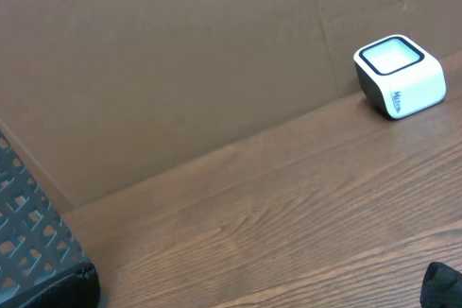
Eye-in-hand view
Q1. How far must the end effector travel sideways and vertically to aim directly at the scanner @ (402,75)?
(1) right 0.21 m, up 0.00 m
(2) left 0.21 m, up 0.00 m
A1. (1) right 0.21 m, up 0.00 m

Q2. Along the approach direction, how far is the scanner @ (402,75) past the fingertips?
(1) 0.38 m
(2) 0.27 m
A2. (1) 0.38 m

